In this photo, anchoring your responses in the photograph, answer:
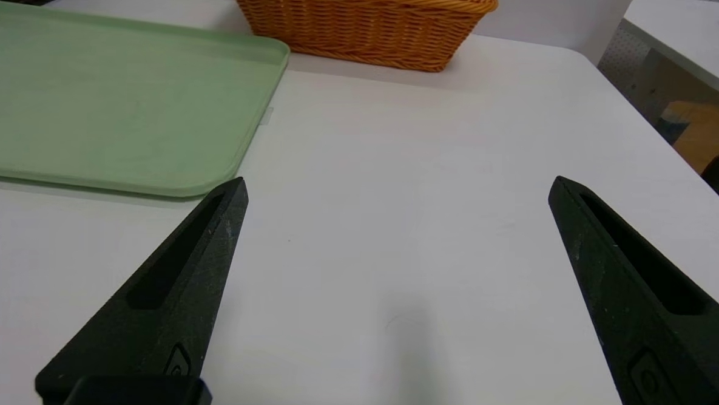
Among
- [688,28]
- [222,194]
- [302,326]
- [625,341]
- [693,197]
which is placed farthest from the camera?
[688,28]

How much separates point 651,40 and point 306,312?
0.816 m

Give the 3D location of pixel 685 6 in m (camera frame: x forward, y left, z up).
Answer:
(0.917, -0.767, 0.461)

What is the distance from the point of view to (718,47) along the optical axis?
68.2 centimetres

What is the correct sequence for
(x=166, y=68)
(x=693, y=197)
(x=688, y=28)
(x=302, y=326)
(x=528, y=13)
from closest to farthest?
(x=302, y=326) < (x=693, y=197) < (x=166, y=68) < (x=528, y=13) < (x=688, y=28)

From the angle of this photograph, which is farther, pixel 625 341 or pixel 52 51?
pixel 52 51

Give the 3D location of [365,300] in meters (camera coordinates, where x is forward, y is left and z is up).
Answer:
(0.215, -0.003, -0.054)

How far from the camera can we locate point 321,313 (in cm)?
20.7

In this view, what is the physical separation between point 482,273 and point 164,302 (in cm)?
20.1

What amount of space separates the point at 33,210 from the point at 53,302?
0.076 metres

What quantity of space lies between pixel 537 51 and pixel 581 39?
0.082m

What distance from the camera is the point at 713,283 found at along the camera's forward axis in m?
0.255

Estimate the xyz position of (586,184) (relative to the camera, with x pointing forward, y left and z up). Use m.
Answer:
(0.324, -0.189, 0.015)

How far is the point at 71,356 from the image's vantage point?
6.2cm

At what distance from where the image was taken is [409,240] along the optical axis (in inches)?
9.94

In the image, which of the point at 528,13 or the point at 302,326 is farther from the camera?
the point at 528,13

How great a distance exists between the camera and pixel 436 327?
0.208 meters

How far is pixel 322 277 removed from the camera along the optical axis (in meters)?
0.224

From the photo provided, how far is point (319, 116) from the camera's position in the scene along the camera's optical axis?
1.169ft

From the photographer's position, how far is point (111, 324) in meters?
0.068

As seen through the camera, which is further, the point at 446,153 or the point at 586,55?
the point at 586,55

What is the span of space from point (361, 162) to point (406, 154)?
1.65 inches

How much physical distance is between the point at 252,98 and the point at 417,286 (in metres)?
0.237
